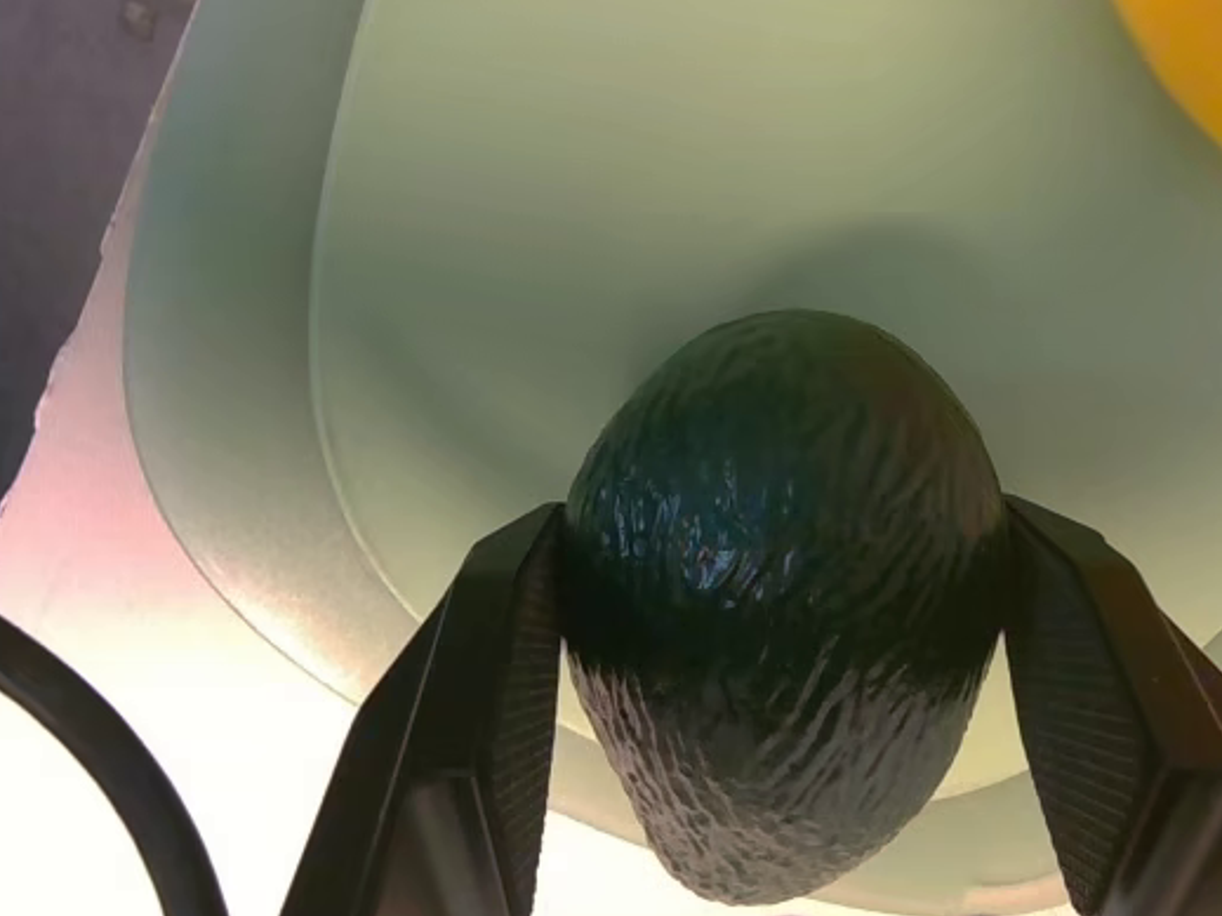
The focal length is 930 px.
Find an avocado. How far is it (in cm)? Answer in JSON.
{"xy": [782, 556], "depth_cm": 9.8}
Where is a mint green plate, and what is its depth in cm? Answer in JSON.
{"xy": [479, 156], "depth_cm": 14.1}
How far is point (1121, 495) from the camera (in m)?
0.158
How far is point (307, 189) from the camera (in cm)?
14.2
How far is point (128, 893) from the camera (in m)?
0.188
